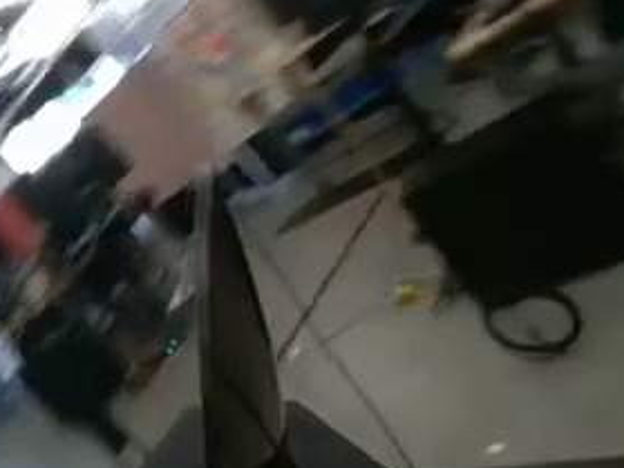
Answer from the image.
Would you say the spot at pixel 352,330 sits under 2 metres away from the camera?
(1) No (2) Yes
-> (1)
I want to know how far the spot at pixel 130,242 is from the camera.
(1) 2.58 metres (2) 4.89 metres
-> (2)
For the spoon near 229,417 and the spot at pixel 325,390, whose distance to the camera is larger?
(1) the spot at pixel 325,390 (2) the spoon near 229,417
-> (1)
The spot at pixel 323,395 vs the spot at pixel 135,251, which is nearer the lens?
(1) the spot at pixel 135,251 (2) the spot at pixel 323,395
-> (2)
